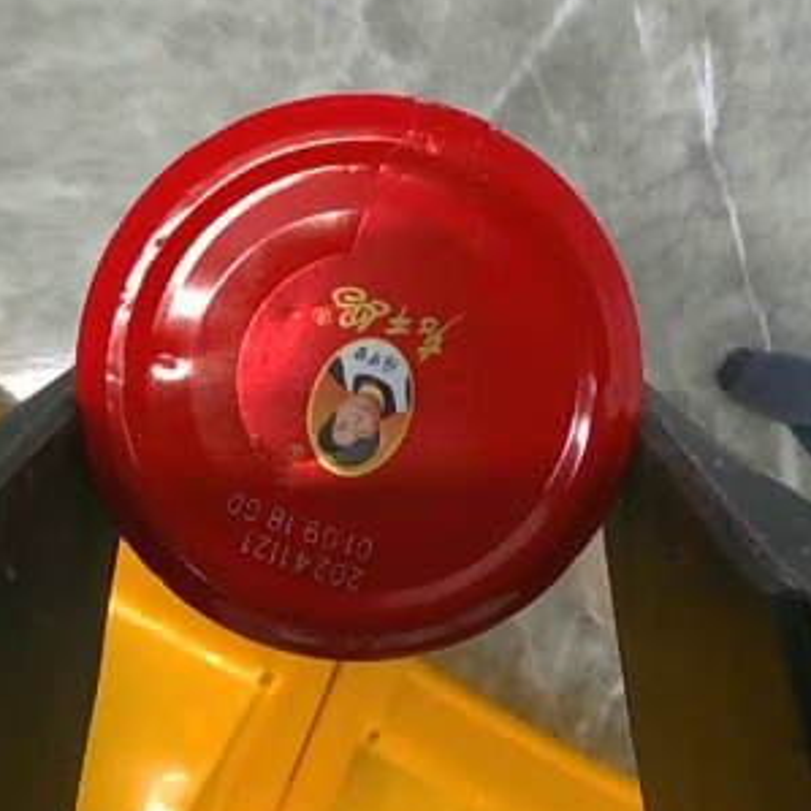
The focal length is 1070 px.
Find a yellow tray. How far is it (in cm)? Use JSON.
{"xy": [256, 777], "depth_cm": 23.8}
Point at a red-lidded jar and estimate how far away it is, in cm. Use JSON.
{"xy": [359, 329], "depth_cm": 12.0}
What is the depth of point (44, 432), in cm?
11.3
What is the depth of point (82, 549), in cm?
11.8
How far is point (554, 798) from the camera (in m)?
0.267
